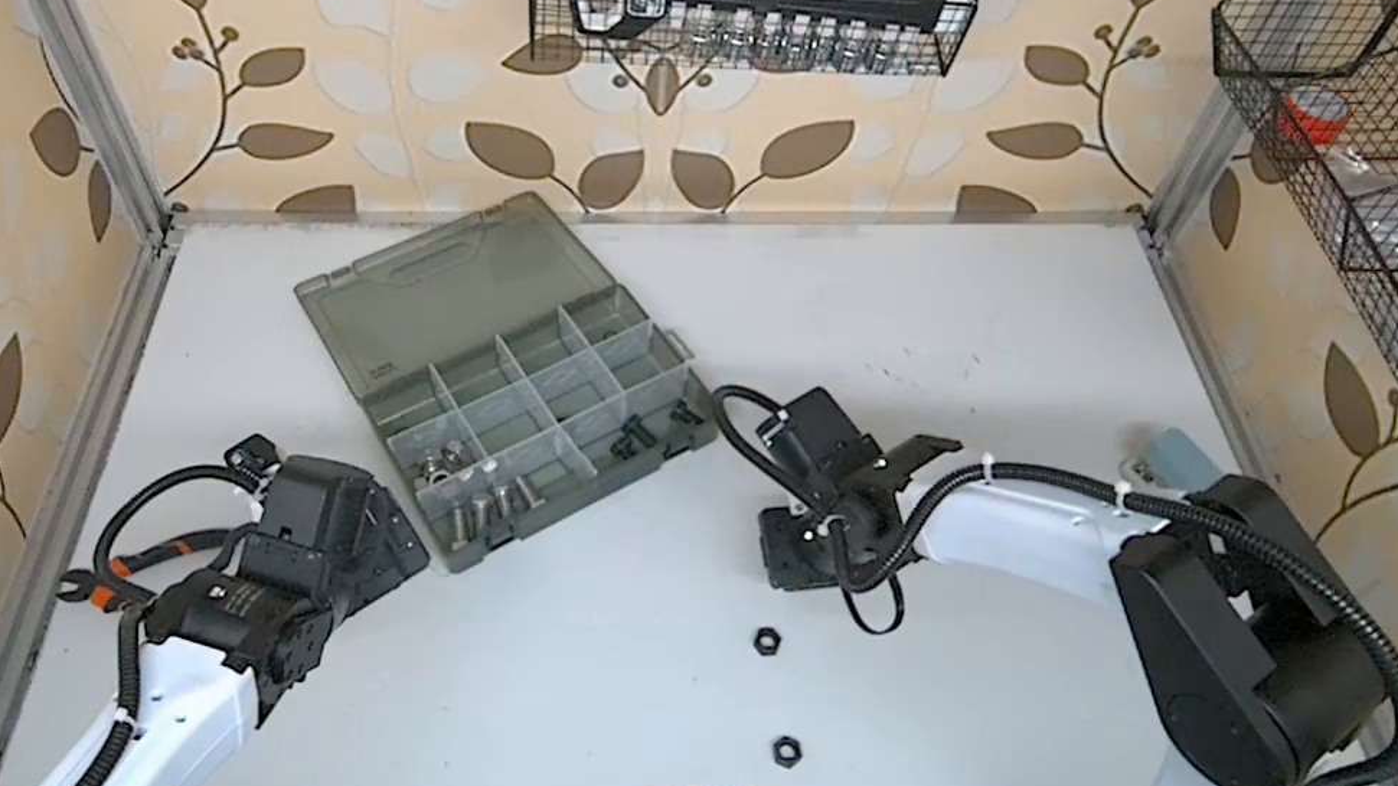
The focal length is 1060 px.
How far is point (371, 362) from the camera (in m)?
1.081
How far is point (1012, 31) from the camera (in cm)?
106.2
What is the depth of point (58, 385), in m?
1.082
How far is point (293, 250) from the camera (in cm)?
121.3
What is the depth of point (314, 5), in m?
1.047
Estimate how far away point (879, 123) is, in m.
1.164
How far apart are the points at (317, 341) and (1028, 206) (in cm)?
83.0
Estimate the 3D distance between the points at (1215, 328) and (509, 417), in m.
0.793
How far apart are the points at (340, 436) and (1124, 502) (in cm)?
71.7
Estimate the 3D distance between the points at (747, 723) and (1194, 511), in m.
0.481
